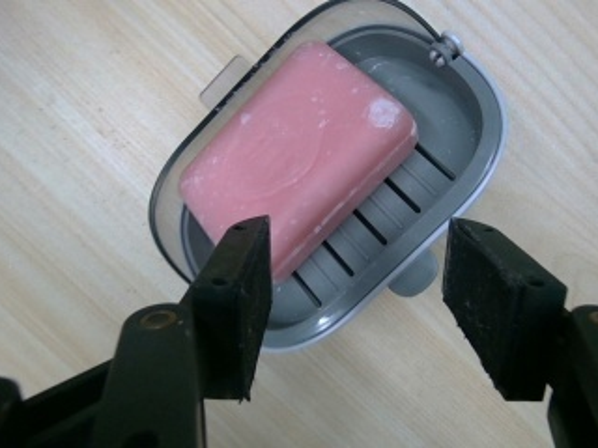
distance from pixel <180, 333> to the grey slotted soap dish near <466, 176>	11.7 centimetres
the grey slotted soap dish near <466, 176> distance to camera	14.4 centimetres
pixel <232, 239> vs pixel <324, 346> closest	pixel <232, 239>
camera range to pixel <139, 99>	19.4 centimetres
